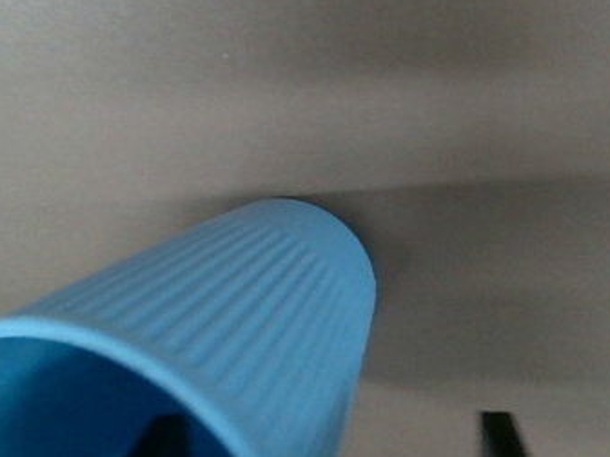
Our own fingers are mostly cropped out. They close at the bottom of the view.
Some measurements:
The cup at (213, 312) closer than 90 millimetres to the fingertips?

yes

